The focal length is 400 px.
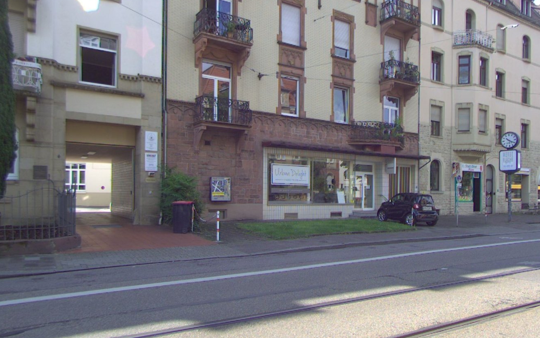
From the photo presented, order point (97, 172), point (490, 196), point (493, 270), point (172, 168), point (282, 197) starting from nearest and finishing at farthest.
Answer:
point (493, 270)
point (172, 168)
point (282, 197)
point (490, 196)
point (97, 172)

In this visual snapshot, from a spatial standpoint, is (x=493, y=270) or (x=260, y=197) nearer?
(x=493, y=270)

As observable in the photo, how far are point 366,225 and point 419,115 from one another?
13.0 m

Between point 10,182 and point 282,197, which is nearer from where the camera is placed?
point 10,182

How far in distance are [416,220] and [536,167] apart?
67.4 feet

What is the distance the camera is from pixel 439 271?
7.72m

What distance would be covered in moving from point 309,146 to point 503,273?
13.8 meters

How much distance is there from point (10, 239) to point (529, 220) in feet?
86.6

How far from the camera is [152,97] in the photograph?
1676 centimetres

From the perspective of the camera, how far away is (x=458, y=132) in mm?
27402

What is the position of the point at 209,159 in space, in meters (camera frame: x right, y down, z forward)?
(-2.73, -0.38, 18.19)

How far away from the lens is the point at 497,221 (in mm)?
22039

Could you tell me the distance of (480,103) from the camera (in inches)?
1096

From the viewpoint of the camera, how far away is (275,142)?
19.1 metres

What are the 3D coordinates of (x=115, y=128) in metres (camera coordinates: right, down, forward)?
(-6.35, -1.60, 16.76)

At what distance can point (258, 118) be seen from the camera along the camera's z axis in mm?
19623

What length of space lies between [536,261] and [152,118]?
13.9 meters

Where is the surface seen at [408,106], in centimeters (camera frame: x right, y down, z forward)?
(872, -378, 2549)

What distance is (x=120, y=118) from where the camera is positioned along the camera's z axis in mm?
16064

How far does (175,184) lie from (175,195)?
0.65 m

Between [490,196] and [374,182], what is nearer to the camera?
[374,182]

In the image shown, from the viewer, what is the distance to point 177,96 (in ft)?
57.6

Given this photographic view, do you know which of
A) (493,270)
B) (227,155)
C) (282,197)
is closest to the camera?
(493,270)
